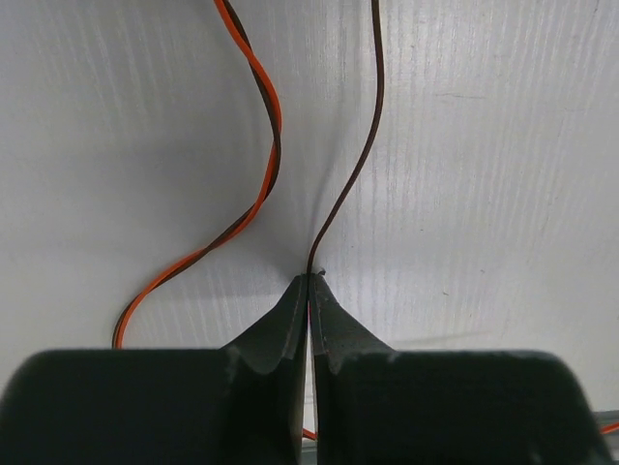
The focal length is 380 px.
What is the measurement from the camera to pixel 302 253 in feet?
0.461

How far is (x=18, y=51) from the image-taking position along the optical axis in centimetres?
10.3

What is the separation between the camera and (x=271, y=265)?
143 mm

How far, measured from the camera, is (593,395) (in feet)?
0.640

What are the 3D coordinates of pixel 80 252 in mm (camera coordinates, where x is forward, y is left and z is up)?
(136, 78, -3)

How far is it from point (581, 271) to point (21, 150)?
0.690ft

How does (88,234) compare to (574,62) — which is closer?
(574,62)

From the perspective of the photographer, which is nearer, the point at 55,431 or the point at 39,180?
the point at 55,431

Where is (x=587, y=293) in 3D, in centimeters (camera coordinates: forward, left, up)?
(15.7, -12.6, -2.1)

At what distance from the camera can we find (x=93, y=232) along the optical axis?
13.2 centimetres

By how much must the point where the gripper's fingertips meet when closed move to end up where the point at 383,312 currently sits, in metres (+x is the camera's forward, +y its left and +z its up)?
(0.007, -0.038, -0.011)

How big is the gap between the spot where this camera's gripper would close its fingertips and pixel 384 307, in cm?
3.9

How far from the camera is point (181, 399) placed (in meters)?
0.030

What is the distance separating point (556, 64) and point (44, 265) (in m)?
0.184

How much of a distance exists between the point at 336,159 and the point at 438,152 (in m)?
0.034

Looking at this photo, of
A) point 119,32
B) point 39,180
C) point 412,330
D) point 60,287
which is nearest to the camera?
point 119,32

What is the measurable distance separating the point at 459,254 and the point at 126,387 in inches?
5.37

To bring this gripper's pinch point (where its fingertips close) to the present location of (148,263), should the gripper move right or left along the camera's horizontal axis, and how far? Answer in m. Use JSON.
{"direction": "left", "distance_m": 0.053}

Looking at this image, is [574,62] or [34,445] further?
[574,62]

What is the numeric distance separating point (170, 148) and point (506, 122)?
10.8 centimetres

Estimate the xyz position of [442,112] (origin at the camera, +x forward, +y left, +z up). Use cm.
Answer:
(11.6, -4.6, 4.1)

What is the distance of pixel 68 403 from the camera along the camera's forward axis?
0.030 m

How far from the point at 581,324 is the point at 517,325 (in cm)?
3.1

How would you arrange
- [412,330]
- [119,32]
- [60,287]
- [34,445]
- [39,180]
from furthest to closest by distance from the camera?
1. [412,330]
2. [60,287]
3. [39,180]
4. [119,32]
5. [34,445]

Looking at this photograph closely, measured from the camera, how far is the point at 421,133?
0.390 ft

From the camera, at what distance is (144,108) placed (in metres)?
0.112

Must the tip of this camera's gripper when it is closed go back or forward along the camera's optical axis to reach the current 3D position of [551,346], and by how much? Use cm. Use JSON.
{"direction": "forward", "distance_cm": 2.3}
